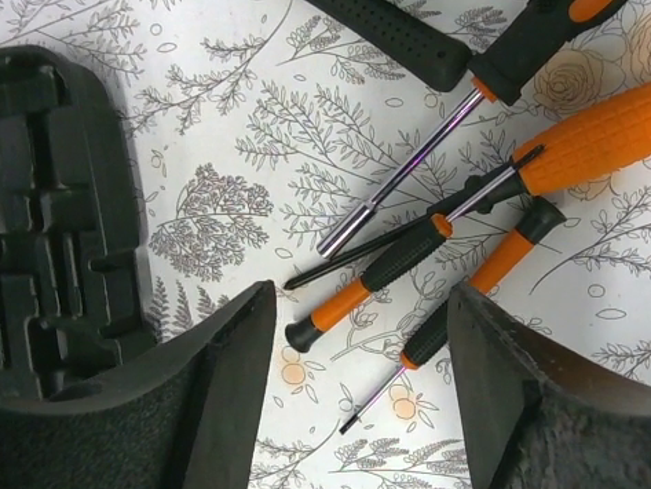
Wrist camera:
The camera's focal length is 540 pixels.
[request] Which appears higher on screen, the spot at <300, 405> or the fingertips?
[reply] the fingertips
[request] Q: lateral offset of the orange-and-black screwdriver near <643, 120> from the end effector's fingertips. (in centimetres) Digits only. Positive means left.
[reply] -9.9
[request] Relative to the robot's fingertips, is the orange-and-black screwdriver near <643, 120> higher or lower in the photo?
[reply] higher
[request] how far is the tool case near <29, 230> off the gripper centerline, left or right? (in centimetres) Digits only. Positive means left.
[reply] +17.2
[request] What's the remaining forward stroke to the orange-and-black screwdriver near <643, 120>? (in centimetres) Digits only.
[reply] 6.8
